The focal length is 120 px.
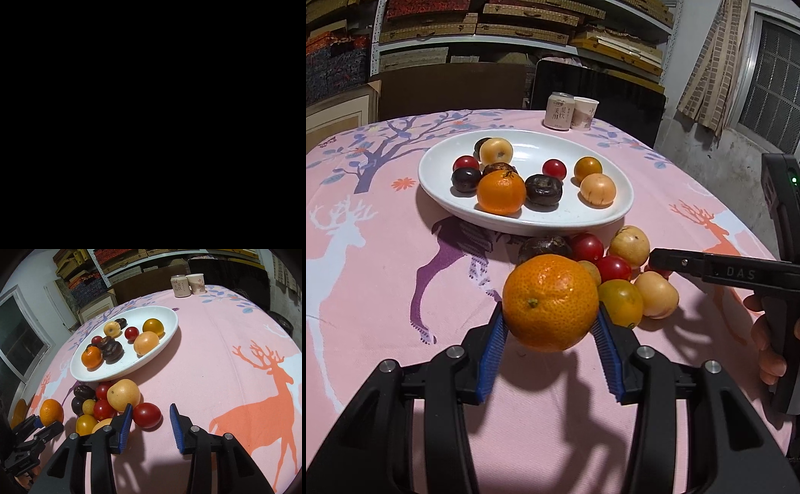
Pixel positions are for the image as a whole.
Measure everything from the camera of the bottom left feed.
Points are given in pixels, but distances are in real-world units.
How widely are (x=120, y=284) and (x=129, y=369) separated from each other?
1.35m

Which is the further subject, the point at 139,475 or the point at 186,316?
the point at 186,316

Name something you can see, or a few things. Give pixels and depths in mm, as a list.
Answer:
- drink can [180,285]: 310 mm
- white oval dish [166,311]: 231 mm
- yellow tomato [86,424]: 116 mm
- pale yellow round fruit [123,395]: 122 mm
- paper cup [196,284]: 298 mm
- red cherry tomato [147,414]: 109 mm

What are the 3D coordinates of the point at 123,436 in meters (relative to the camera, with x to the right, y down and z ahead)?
(-0.021, 0.043, 0.076)

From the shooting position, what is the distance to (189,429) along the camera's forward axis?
0.08m

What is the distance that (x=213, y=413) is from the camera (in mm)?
110

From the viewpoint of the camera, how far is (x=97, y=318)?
52.3 cm

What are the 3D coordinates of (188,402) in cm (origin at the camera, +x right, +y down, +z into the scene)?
(4.2, 2.9, 12.8)

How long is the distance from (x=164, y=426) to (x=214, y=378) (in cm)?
8.6

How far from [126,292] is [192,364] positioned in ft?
4.33

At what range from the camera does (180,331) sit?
21.3cm

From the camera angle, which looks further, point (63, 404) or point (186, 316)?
point (186, 316)

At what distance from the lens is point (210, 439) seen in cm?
6.7

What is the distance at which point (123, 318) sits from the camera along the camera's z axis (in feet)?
0.94

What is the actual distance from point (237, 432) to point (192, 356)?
0.406ft

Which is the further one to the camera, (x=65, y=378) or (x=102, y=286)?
(x=102, y=286)

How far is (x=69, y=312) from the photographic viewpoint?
1122 millimetres

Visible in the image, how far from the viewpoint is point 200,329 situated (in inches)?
7.90
